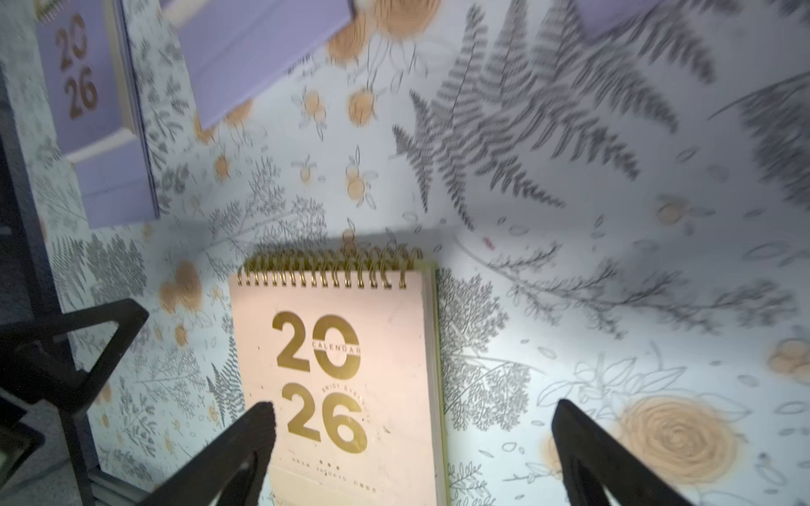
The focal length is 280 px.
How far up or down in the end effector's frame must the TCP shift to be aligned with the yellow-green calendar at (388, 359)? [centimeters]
It's 2.5 cm down in the gripper's frame.
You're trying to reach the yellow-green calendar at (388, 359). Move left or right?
For the yellow-green calendar at (388, 359), it's left.
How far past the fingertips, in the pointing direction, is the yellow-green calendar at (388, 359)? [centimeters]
The yellow-green calendar at (388, 359): 4.9 cm.
